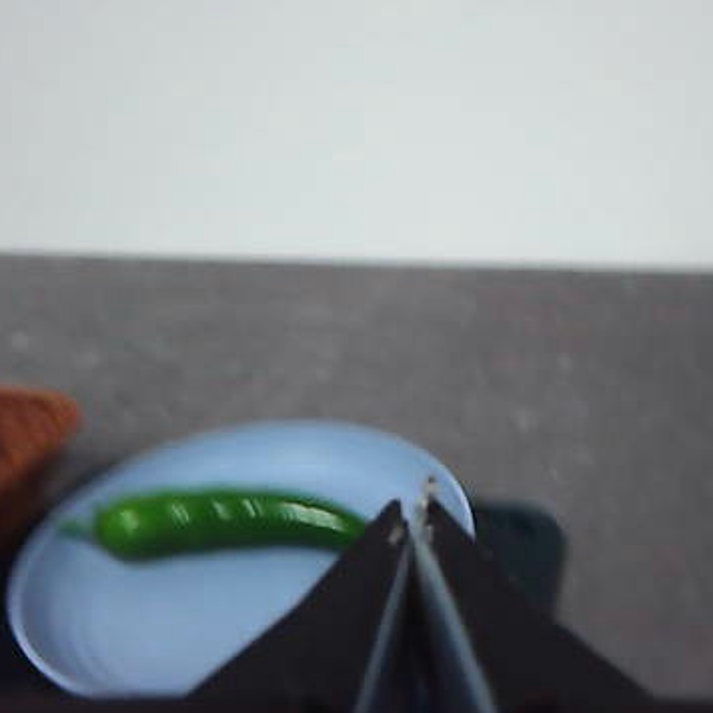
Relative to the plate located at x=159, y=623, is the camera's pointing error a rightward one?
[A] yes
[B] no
A
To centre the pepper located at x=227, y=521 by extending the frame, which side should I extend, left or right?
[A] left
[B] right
A
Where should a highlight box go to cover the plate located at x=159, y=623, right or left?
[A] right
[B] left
B
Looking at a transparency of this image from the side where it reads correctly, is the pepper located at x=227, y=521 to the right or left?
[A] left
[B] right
A
